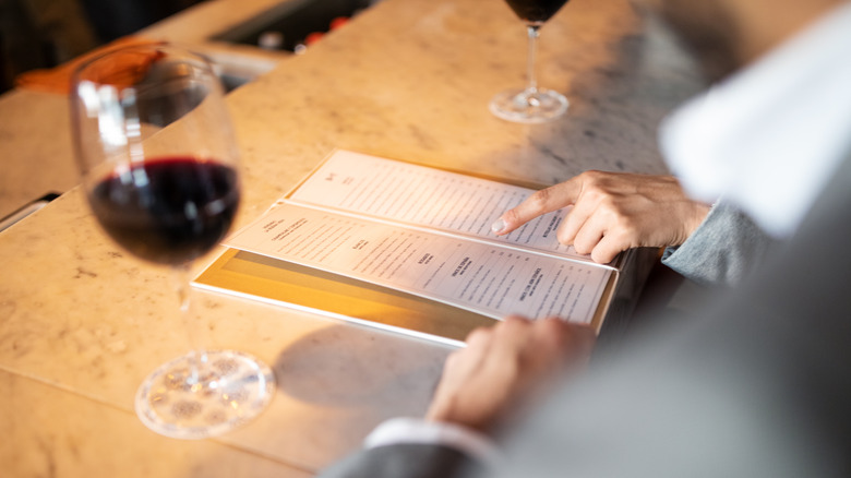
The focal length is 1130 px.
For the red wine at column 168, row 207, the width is 81 mm.
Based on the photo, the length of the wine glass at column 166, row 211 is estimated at 225 mm.
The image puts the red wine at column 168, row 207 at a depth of 632 mm.
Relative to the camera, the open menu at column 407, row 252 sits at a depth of 813 mm.
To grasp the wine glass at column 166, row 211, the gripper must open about 80 mm.
